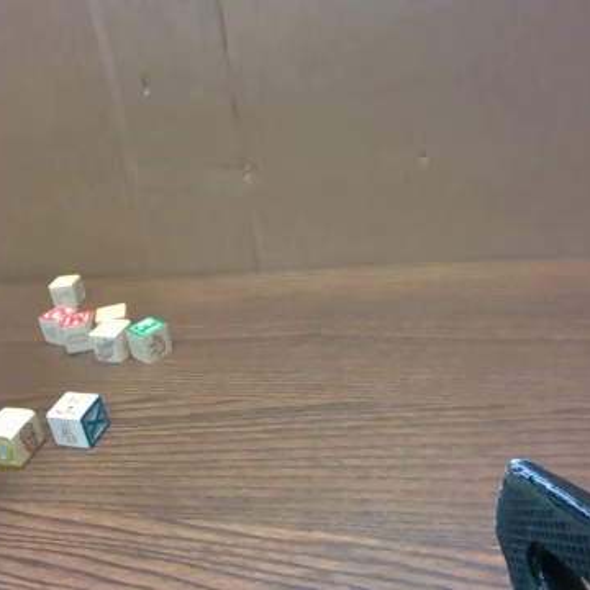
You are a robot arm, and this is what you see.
1. If we moved the cube at (149, 341) instead of the camera, which way sideways would it need to go to be horizontally centred in the photo?
right
2. In the wrist camera image, does the block at (10, 435) need to be moved right or left to be at the cube at (149, 341)?
right
3. Assuming the cube at (149, 341) stays put, should the block at (10, 435) be carried down or up in the picture to reach it?
up
